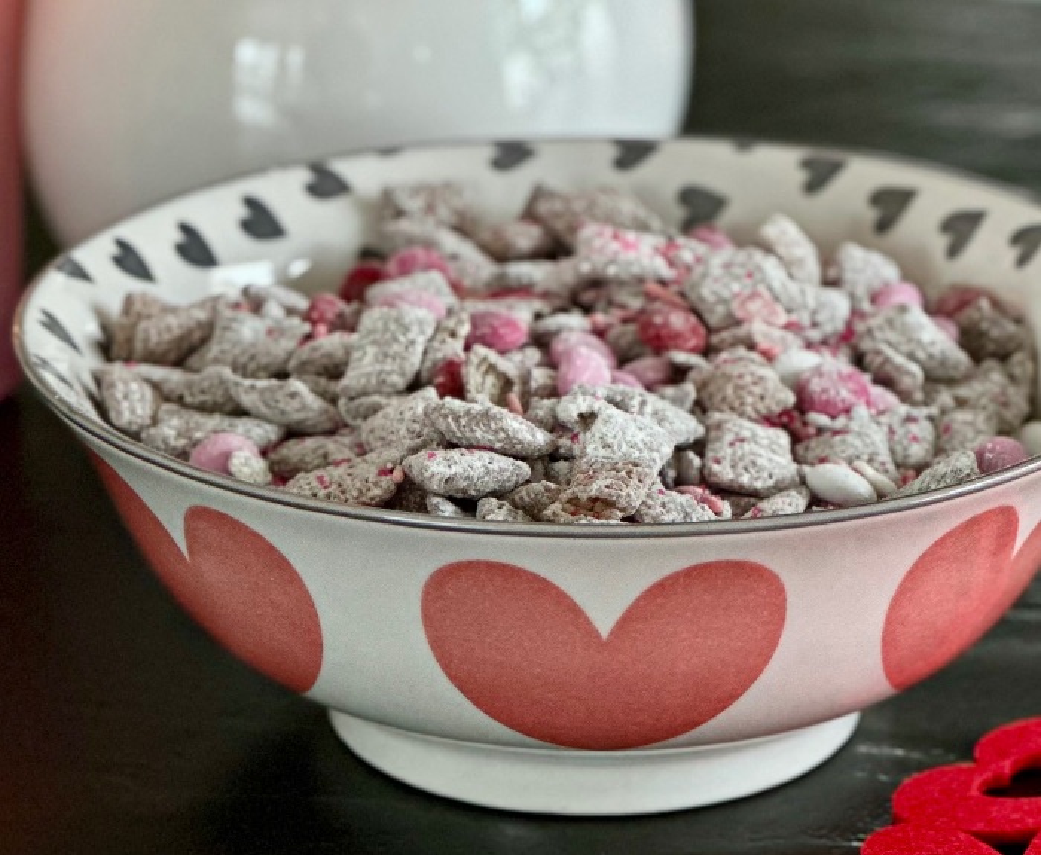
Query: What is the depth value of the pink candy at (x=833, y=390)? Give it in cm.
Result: Depth: 40.1 cm.
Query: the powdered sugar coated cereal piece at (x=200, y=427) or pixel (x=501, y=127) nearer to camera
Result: It looks like the powdered sugar coated cereal piece at (x=200, y=427) is nearer.
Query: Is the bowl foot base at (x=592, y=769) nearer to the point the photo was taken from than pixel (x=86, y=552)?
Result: Yes
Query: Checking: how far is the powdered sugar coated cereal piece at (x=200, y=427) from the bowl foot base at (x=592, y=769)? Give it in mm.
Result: Close to 90 mm.
